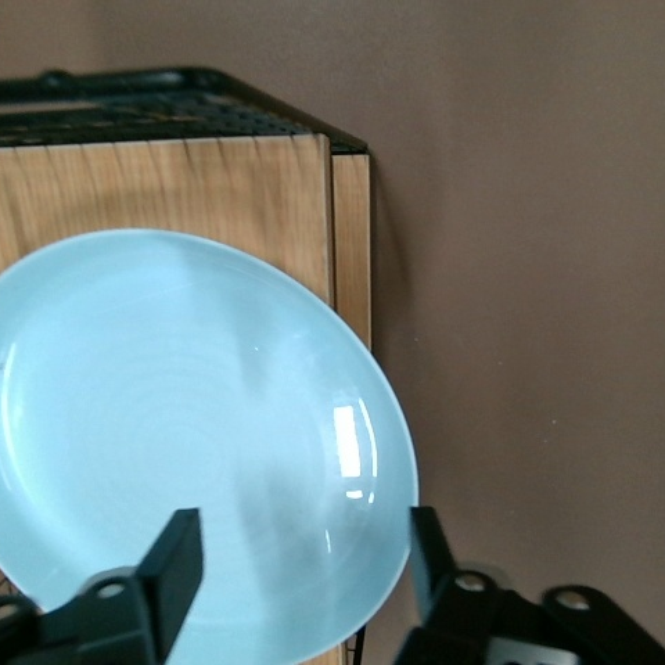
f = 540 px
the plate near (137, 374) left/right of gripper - left
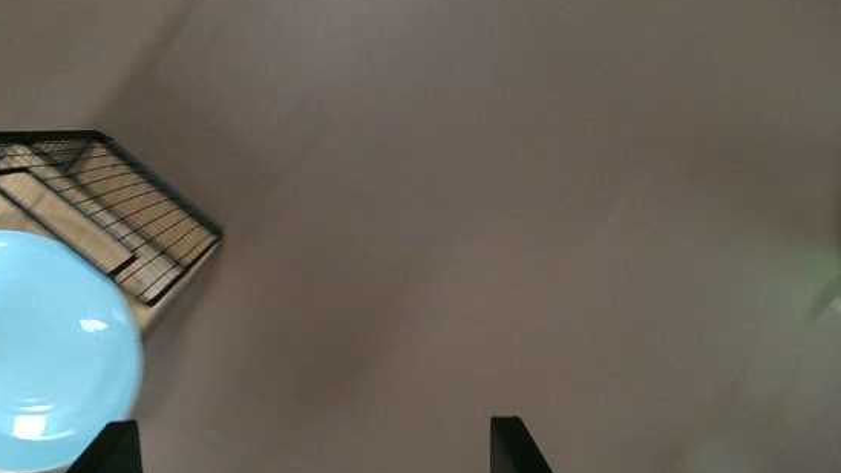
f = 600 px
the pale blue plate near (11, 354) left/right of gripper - left
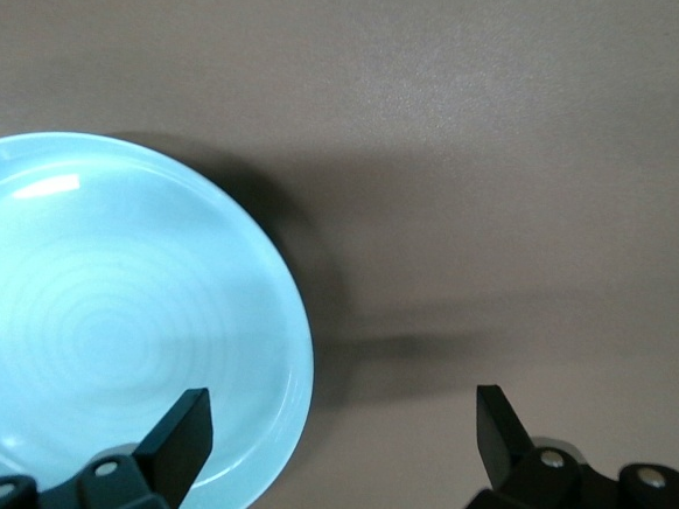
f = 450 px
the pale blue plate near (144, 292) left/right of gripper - left
